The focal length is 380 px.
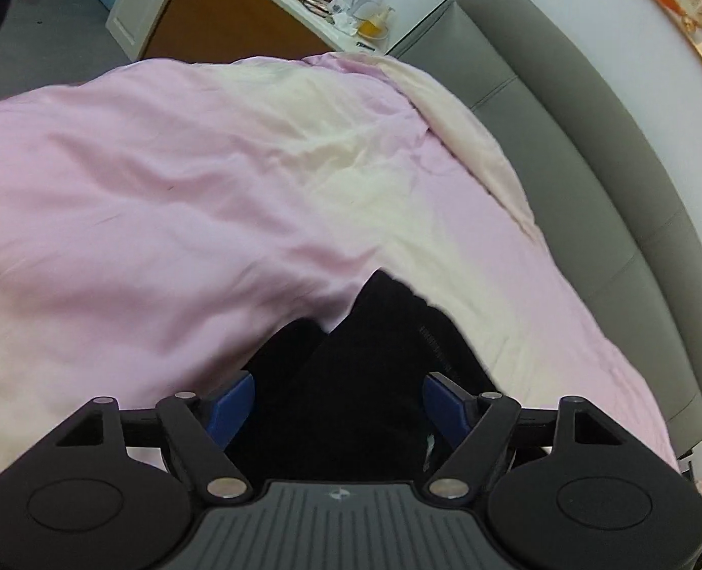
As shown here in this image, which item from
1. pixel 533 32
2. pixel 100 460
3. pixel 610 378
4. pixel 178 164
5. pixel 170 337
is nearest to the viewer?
pixel 100 460

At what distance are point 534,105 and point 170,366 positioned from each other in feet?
3.72

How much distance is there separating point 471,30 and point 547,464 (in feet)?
4.04

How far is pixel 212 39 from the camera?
3.346 ft

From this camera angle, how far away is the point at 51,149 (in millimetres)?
185

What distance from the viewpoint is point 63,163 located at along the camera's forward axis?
0.622 ft

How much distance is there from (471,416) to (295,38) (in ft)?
3.71

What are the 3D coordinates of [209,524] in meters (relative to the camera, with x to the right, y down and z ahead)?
(-0.022, 0.039, 0.049)

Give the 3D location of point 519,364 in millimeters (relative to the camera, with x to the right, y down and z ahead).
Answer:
(235, 110, 484)

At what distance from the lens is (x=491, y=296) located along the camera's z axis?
0.52 metres

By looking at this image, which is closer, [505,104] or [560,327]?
[560,327]

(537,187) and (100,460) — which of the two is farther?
(537,187)

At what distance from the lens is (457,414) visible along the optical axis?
0.351ft

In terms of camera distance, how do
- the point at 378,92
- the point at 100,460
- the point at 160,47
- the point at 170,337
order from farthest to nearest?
the point at 160,47
the point at 378,92
the point at 170,337
the point at 100,460

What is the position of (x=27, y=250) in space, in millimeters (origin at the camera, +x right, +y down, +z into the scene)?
(-184, -21, 157)

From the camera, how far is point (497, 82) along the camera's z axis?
3.087ft

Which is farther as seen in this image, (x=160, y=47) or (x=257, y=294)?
(x=160, y=47)

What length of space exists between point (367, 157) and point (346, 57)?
0.35 metres

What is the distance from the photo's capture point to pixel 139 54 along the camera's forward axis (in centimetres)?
116.5

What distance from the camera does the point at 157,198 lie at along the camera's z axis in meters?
0.24

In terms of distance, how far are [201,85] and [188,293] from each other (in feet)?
0.69

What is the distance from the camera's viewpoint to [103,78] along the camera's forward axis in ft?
0.80

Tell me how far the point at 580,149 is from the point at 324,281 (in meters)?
1.01
